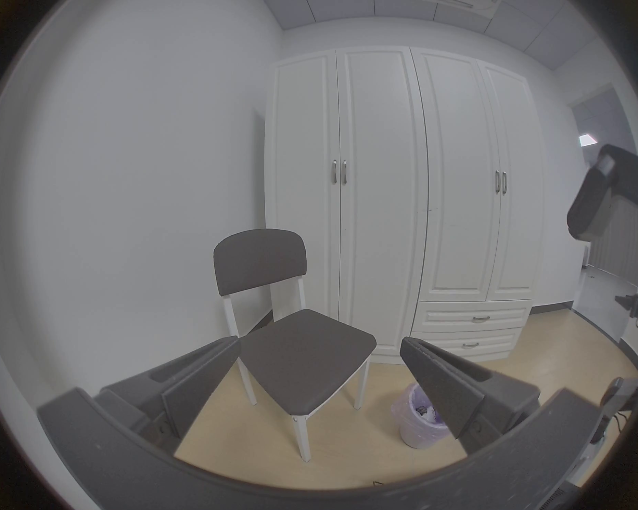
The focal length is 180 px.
depth at the surface at (365, 275) - 84 cm.
depth at the surface at (323, 239) - 85 cm.
depth at the surface at (317, 363) - 47 cm.
depth at the surface at (280, 181) - 84 cm.
depth at the surface at (444, 294) - 76 cm.
depth at the surface at (408, 106) - 61 cm.
the surface at (365, 275) distance from the surface at (444, 294) - 42 cm.
